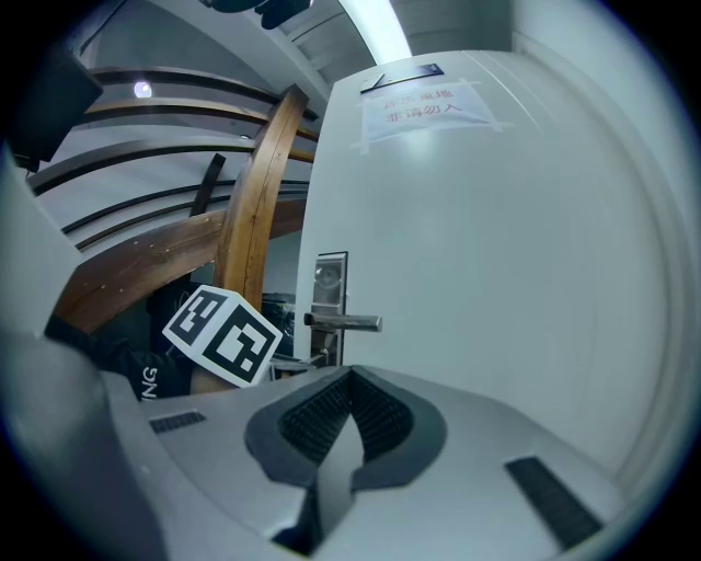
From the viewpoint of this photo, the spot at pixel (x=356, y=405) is 9.4cm away.
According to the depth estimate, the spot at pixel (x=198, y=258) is 47.4cm from the camera.
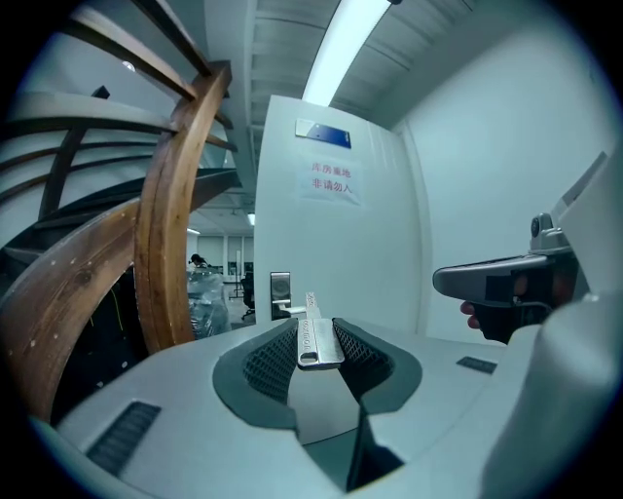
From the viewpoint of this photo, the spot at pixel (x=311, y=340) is 8.4cm away.
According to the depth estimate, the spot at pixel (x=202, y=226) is 306.3cm from the camera.
